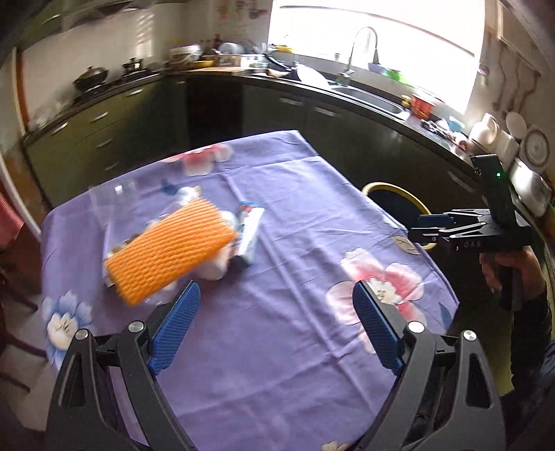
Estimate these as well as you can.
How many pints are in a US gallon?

There are 8 pints in a US gallon.

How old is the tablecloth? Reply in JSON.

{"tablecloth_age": null, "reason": "can't tell from the photo"}

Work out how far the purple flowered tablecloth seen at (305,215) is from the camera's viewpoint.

35.2 cm

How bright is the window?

Very bright, washed out to white.

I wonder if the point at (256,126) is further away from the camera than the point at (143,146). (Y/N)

N

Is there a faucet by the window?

Yes, a curved one.

